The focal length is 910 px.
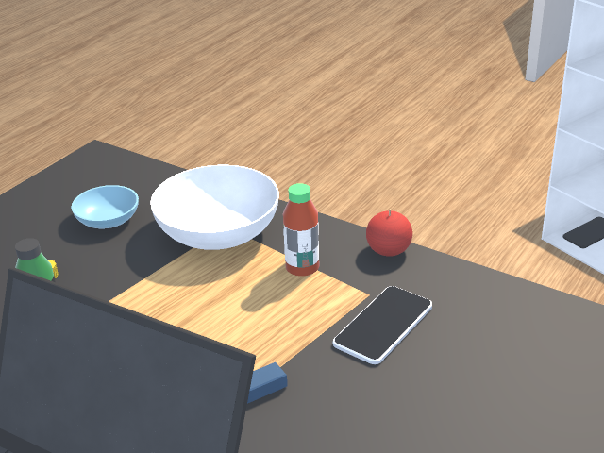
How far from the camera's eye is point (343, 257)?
1321mm

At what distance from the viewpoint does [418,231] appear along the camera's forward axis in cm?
258.8

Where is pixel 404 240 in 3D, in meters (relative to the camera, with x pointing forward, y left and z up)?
(1.287, -0.144, -0.019)

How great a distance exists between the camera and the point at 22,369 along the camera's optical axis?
100.5 cm

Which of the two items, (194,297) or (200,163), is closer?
(194,297)

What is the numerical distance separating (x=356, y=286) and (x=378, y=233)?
0.274 feet

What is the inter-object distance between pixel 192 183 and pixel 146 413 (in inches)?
22.03

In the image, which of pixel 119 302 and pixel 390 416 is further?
pixel 119 302

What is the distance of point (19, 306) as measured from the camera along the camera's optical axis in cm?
100.0

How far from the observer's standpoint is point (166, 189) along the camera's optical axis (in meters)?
1.395

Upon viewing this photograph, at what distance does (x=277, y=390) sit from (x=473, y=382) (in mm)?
235

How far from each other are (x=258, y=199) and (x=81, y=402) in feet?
1.723

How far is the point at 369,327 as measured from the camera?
1.175 m

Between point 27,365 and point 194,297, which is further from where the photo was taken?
point 194,297

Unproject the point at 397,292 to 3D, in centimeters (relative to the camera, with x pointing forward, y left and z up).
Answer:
(123.5, -13.0, -8.9)

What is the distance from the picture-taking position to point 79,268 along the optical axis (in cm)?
131.8

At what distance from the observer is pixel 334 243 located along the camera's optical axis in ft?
4.434

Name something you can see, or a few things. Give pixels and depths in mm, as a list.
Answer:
- bowl [105, 206]: 1447 mm
- phone [382, 325]: 1179 mm
- bottle [301, 232]: 1244 mm
- block [266, 381]: 1078 mm
